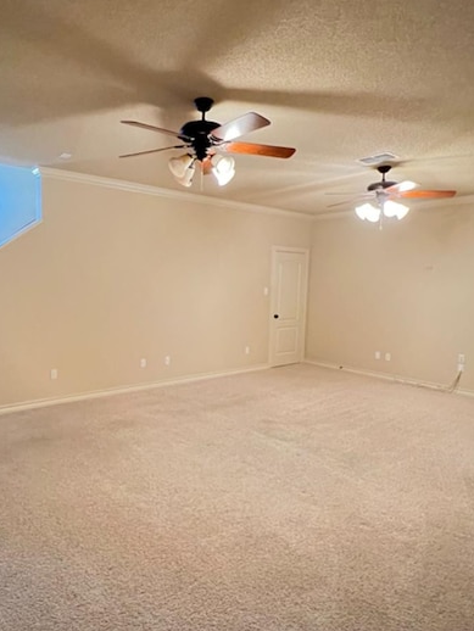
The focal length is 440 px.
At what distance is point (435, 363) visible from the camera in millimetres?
6748

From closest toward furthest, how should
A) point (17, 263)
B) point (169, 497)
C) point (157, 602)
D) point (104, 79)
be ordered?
point (157, 602) < point (104, 79) < point (169, 497) < point (17, 263)

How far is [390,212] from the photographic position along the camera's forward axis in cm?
511

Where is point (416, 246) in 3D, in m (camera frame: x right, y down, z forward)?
(2.60, -1.02, 6.89)

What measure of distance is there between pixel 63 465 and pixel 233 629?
80.7 inches

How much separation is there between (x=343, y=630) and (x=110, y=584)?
1.13 m

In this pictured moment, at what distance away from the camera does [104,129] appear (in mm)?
3472

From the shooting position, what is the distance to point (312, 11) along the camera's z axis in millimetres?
2039

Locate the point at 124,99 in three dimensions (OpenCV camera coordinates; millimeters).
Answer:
(-757, -1435, 2878)

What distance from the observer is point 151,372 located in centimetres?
604

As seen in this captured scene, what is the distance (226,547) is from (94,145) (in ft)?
11.3

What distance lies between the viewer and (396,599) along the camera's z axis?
7.41 feet

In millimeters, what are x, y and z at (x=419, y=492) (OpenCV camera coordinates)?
(1327, 1315, 3406)

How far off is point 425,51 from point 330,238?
5531 mm

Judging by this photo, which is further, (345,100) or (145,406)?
(145,406)

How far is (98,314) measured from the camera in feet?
17.7

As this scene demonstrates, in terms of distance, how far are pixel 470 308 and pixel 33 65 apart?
603cm

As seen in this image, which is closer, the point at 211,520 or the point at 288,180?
the point at 211,520

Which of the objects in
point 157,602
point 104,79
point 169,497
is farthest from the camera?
point 169,497

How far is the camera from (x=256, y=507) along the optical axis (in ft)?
9.90

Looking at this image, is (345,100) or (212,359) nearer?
(345,100)

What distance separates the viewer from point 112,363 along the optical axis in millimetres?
5606

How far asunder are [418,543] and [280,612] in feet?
3.59
